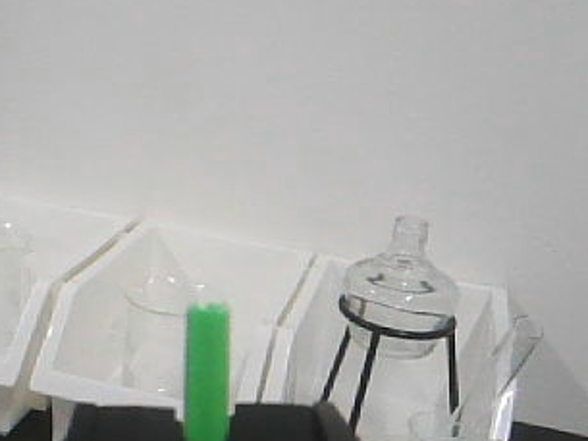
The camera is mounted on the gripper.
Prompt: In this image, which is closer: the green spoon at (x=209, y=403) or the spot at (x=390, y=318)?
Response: That would be the green spoon at (x=209, y=403).

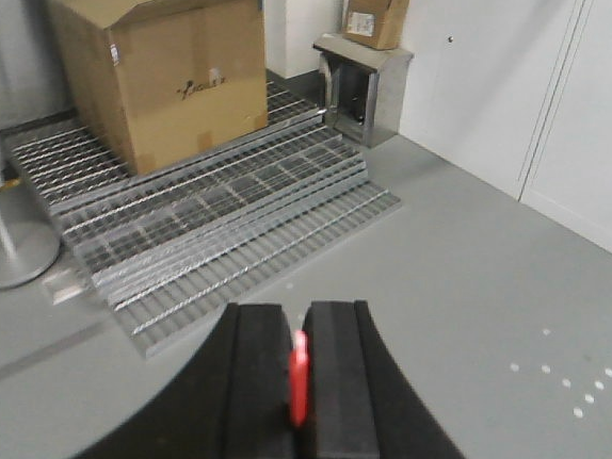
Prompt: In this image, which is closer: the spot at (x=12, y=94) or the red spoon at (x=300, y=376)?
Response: That would be the red spoon at (x=300, y=376).

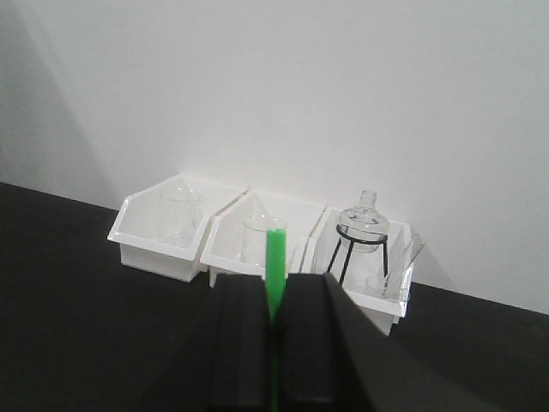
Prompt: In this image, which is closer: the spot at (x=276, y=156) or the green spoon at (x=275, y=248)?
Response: That would be the green spoon at (x=275, y=248).

